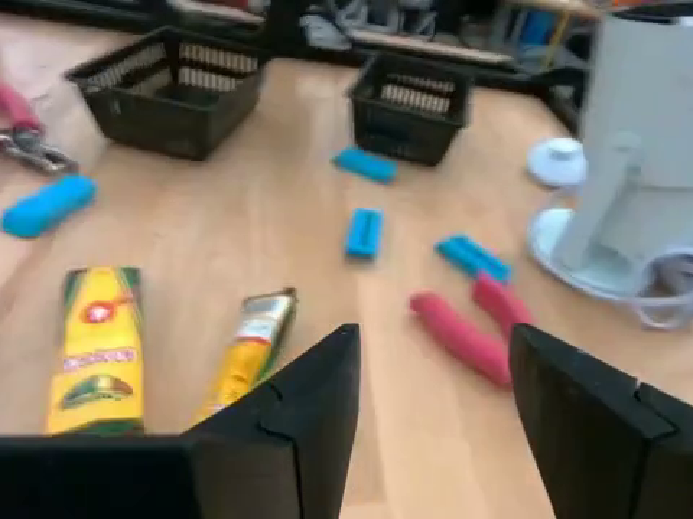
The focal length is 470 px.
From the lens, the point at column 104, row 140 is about 40.0 centimetres away.
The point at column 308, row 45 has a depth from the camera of 61.7 centimetres.
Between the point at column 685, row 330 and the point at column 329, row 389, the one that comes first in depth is the point at column 329, row 389.
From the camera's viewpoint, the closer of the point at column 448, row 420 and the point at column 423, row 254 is the point at column 448, row 420.
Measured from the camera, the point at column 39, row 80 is 46.1 centimetres away.
